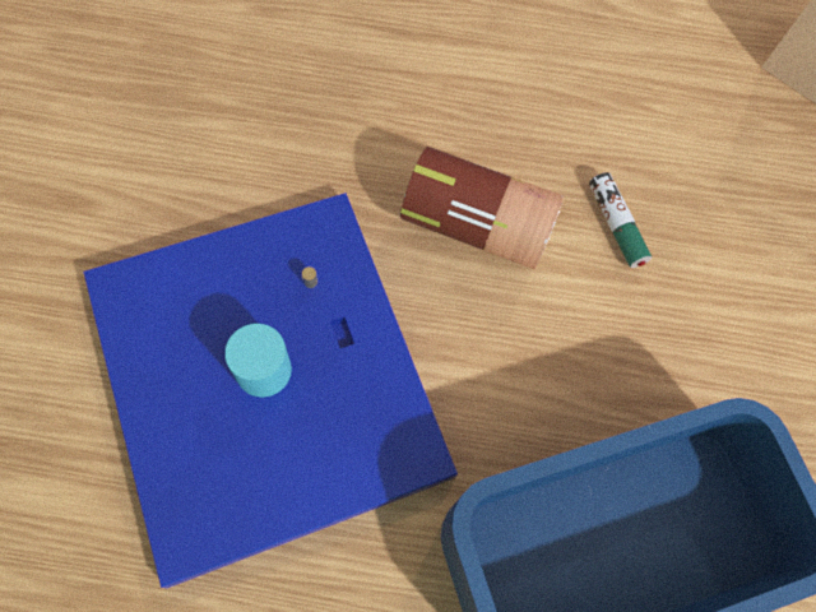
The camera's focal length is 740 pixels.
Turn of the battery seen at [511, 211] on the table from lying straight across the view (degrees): 22
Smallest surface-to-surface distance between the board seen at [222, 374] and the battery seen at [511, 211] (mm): 18
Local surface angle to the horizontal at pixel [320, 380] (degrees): 0
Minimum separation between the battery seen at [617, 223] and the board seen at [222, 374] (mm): 105
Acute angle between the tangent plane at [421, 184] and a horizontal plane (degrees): 29
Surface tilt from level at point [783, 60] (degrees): 90
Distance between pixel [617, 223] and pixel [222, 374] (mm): 179
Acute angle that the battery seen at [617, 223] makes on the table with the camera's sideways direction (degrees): 71
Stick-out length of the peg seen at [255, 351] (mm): 23
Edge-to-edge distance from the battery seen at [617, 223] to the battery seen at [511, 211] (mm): 23
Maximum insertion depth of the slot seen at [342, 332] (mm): 5
